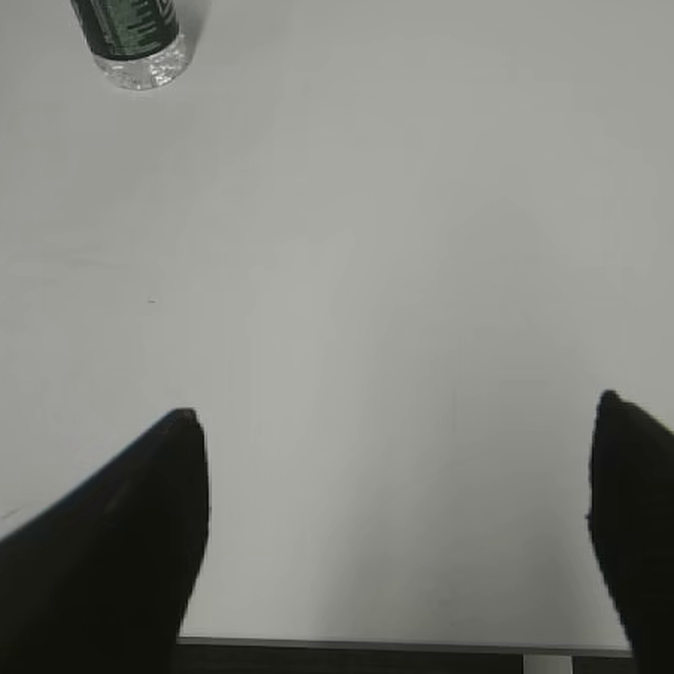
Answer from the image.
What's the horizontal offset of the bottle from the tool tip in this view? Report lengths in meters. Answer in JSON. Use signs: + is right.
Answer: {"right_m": -0.157}
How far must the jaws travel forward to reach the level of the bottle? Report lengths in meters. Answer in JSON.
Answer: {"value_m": 0.380}
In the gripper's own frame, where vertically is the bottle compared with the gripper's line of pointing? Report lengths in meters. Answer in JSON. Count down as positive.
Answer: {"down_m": -0.037}
